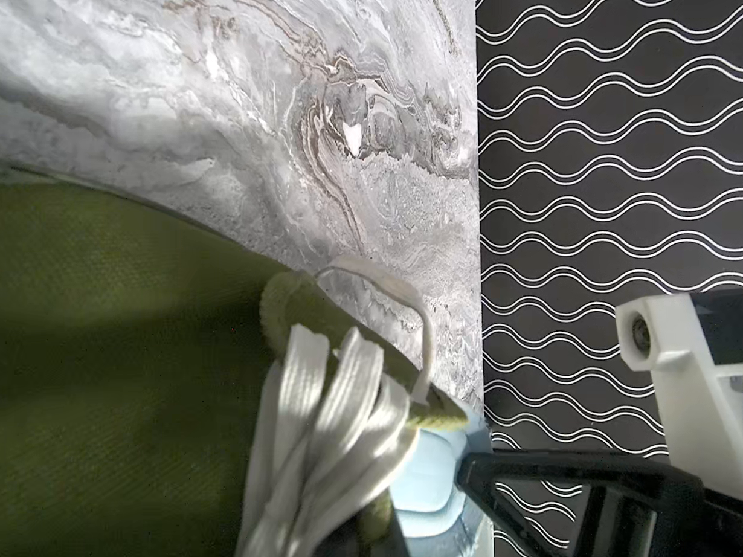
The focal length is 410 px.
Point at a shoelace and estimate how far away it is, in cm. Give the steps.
Pixel: (332, 447)
Edge pixels: (250, 452), (388, 485)
Size in the image = √((388 - 250)² + (485 - 452)²) = 142 px
Physical size ≈ 2.8 cm
Depth = focal length × physical size / size in the image = 410 × 2.8 / 142 = 8.1 cm
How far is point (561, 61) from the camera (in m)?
0.481
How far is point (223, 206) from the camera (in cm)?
15.5
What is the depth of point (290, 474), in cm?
7.8
